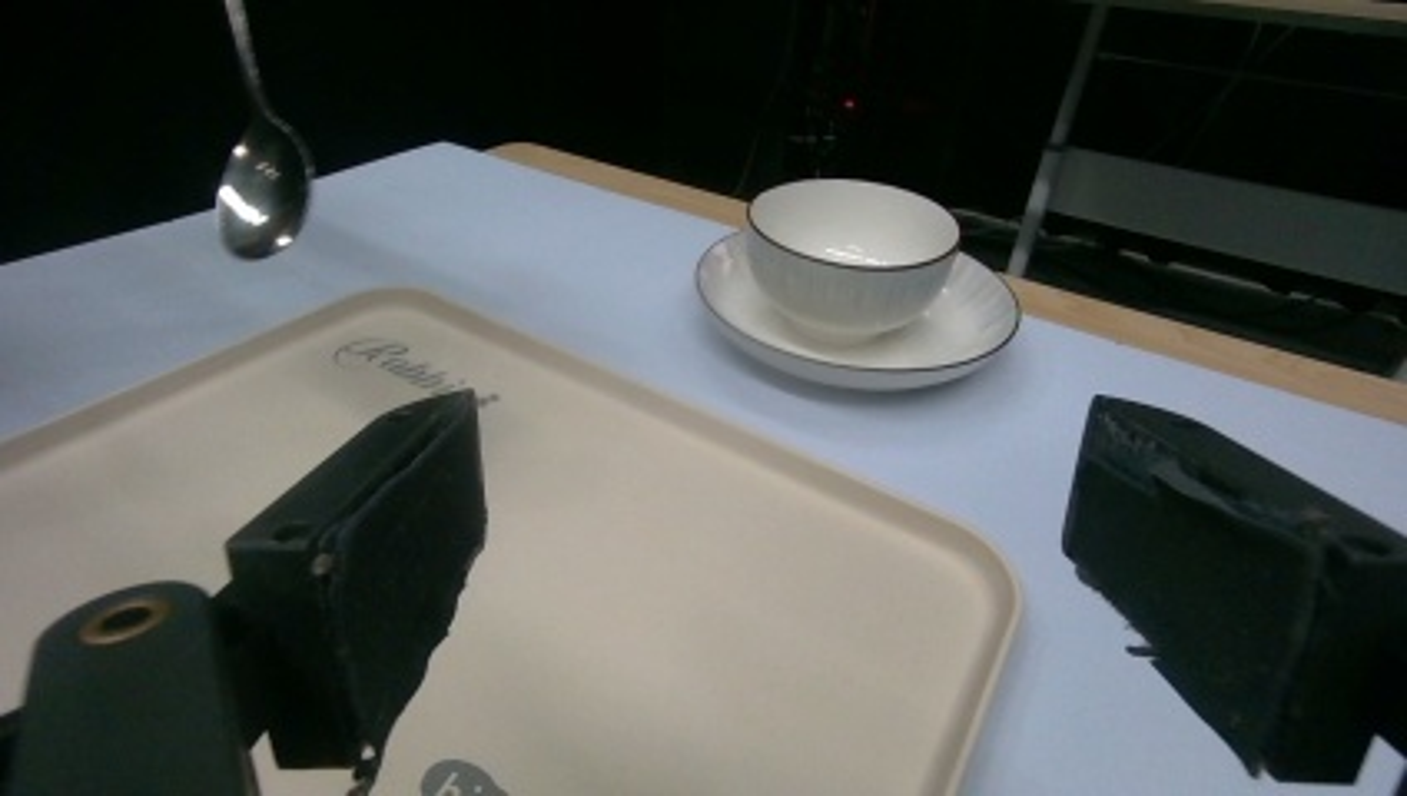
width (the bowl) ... 10.0 cm.
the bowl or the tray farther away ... The bowl.
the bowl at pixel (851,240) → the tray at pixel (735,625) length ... 25.5 cm.
